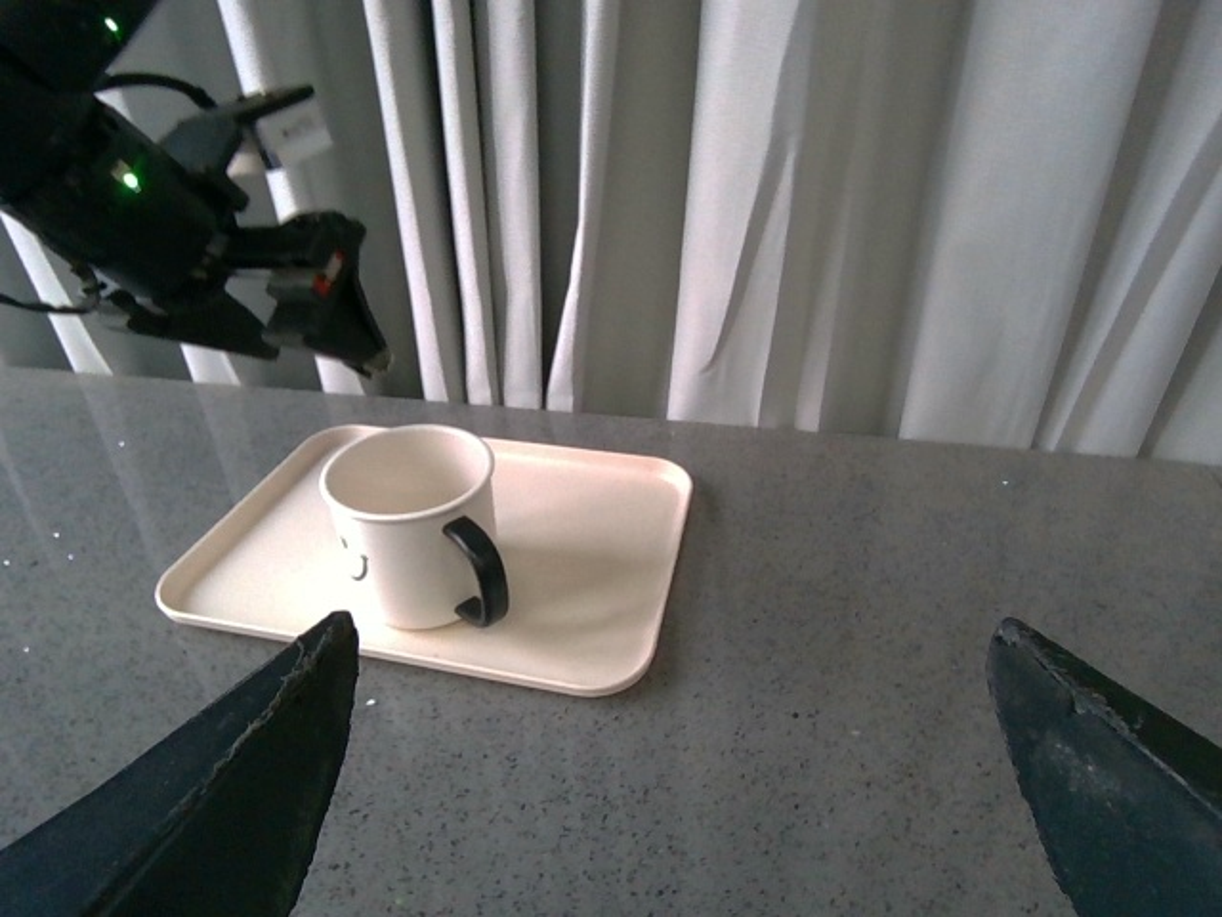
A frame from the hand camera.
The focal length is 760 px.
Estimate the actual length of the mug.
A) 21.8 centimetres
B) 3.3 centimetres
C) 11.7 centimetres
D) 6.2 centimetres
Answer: C
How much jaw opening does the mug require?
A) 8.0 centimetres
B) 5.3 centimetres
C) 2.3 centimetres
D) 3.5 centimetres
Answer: A
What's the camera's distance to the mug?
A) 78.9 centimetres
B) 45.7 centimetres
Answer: B
